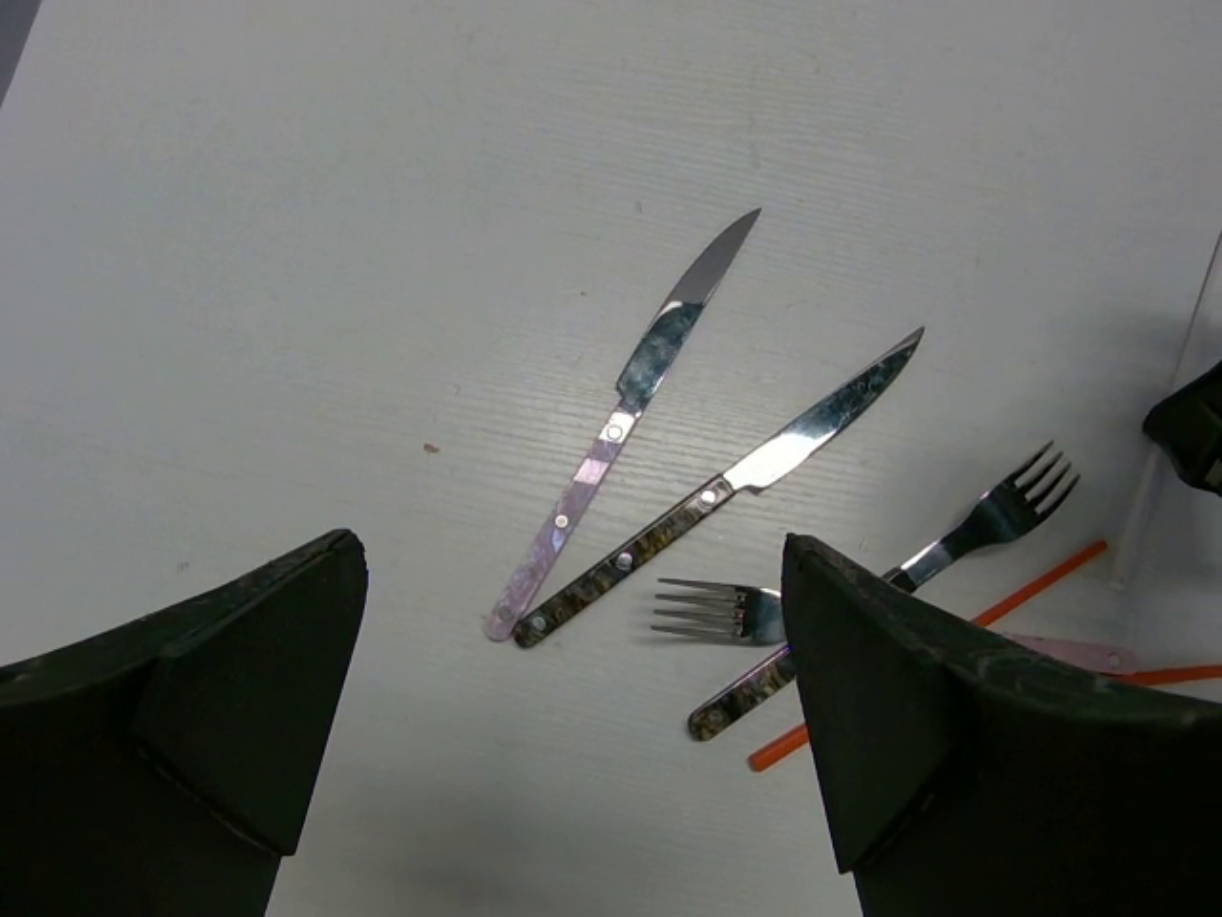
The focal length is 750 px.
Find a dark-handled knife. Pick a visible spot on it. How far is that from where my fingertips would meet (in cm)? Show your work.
Where the fingertips would meet: at (569, 550), depth ≈ 14.9 cm
Dark-handled knife: at (812, 430), depth ≈ 34.1 cm
Ahead = object depth − fingertip depth = 34.1 − 14.9 = 19.2 cm
Right of the fingertips ≈ 10.4 cm
Down from the fingertips ≈ -3.3 cm
Total distance = √(ahead² + right² + down²) = √(19.2² + 10.4² + (-3.3)²) = 22.1 cm
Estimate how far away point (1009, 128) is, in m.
0.37
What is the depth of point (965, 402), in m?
0.35
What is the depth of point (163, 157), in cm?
36.5
